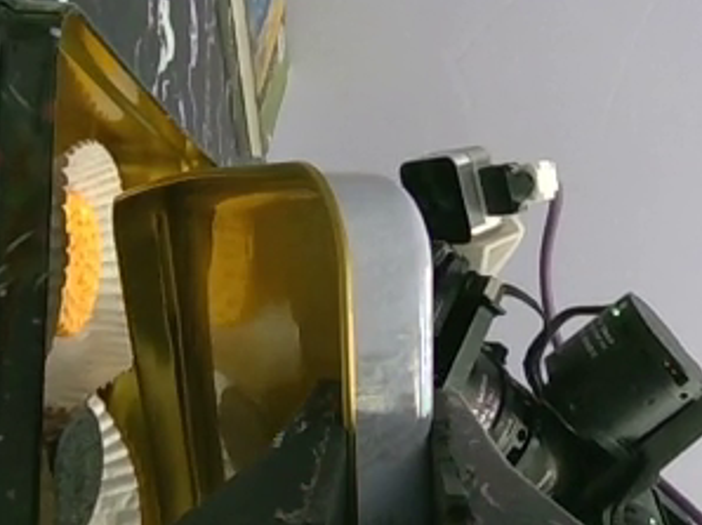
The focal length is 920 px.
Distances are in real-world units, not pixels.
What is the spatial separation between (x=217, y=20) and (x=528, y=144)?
0.30m

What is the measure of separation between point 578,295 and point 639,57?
0.20 metres

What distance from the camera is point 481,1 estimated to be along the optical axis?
2.448ft

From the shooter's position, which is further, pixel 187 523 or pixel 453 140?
pixel 453 140

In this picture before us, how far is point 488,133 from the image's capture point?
76.2 cm

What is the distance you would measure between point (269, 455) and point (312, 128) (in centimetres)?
68.3

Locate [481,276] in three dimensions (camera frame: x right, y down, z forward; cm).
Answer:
(5.6, 0.6, 38.6)

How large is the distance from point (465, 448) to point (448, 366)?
26.8cm

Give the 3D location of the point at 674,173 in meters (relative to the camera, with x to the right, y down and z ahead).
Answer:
(0.270, -0.075, 0.751)

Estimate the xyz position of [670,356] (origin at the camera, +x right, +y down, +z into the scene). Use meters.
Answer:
(0.141, 0.042, 0.397)

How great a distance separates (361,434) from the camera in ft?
0.39

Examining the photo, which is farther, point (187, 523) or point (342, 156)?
point (342, 156)

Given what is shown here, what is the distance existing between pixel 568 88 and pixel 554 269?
0.15m

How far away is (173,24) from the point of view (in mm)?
476

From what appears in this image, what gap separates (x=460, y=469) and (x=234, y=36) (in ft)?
1.78

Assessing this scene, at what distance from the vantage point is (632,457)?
1.376ft

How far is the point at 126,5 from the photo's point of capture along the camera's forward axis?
407 mm

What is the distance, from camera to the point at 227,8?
0.59 m

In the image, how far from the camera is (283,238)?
0.17 metres

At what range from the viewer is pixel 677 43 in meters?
0.73
